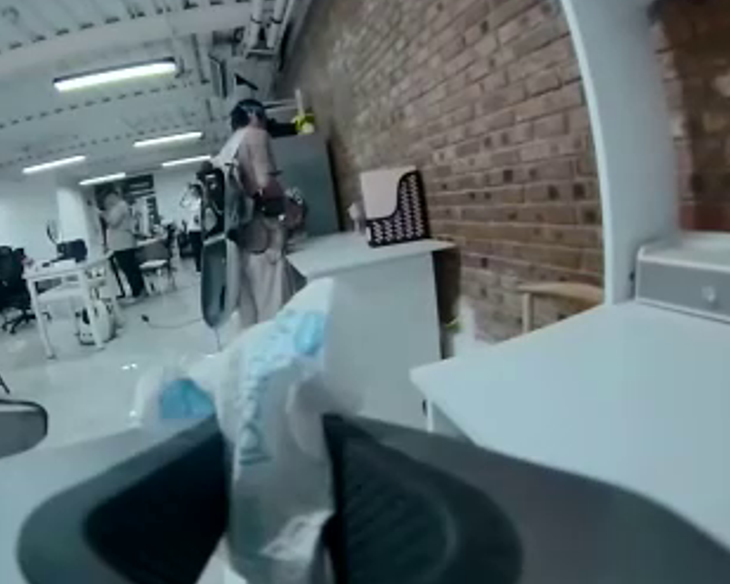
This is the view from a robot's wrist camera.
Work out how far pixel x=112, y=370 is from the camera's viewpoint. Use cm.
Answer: About 214.9 cm
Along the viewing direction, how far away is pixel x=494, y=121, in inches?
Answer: About 41.7 in
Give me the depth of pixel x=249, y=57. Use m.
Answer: About 2.863 m
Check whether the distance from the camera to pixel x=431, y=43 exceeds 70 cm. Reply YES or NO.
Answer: YES
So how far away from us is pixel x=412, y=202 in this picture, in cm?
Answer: About 153.2 cm
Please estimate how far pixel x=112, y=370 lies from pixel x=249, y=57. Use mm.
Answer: About 3069 mm
